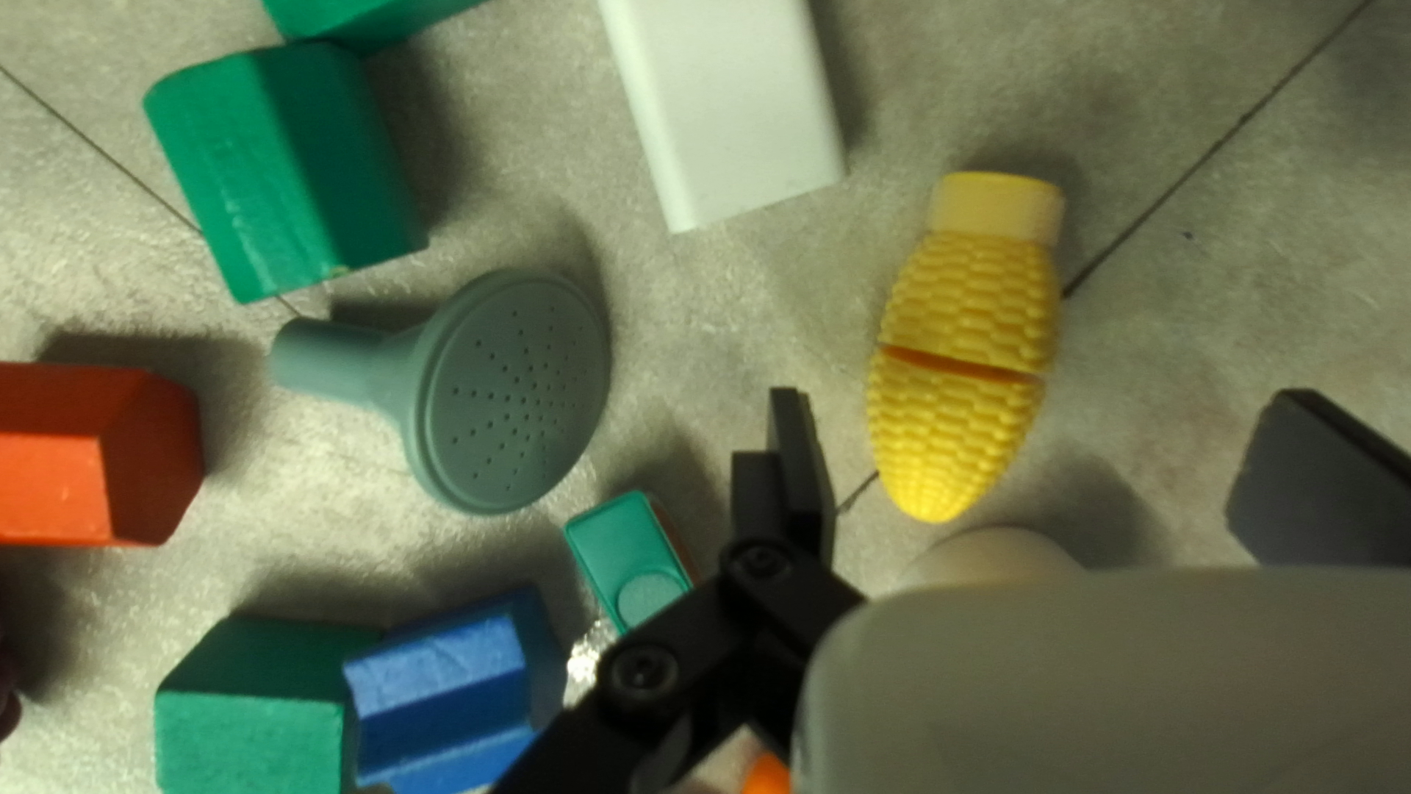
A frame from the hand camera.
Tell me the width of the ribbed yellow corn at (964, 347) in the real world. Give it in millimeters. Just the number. 36
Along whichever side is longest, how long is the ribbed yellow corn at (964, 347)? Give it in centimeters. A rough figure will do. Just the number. 8
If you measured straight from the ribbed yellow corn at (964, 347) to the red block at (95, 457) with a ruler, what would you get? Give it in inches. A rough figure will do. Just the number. 7
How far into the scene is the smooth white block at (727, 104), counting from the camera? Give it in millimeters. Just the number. 156
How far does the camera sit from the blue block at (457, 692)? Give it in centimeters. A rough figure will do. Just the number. 18
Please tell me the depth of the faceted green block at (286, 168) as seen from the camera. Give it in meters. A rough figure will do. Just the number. 0.14
